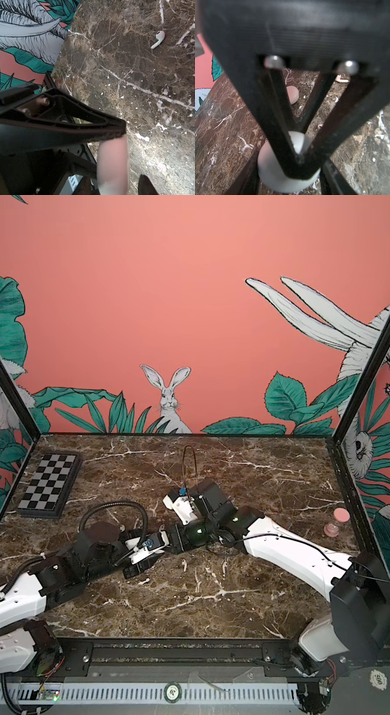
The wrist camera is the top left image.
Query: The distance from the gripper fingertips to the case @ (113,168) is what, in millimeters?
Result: 18 millimeters
